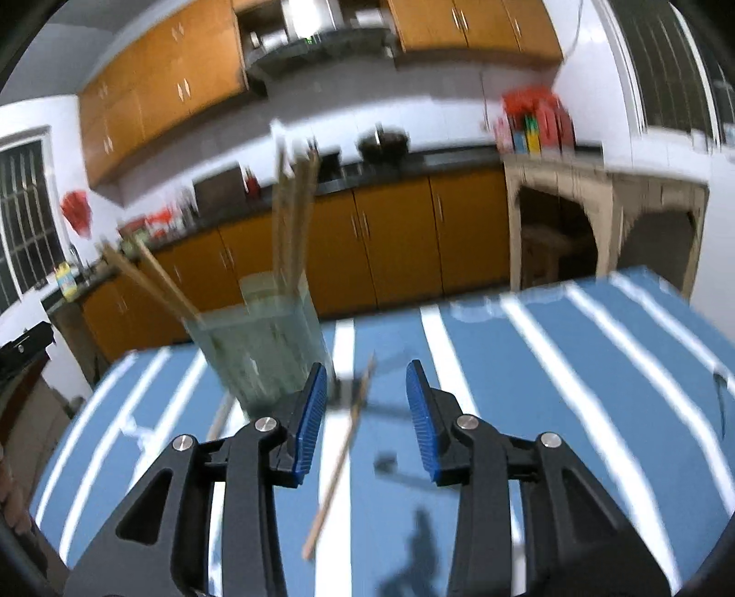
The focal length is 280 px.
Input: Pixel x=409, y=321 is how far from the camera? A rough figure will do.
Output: 0.4 metres
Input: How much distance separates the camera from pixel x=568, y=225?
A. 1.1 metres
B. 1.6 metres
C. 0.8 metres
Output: A.
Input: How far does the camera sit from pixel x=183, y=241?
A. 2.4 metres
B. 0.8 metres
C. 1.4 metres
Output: C.
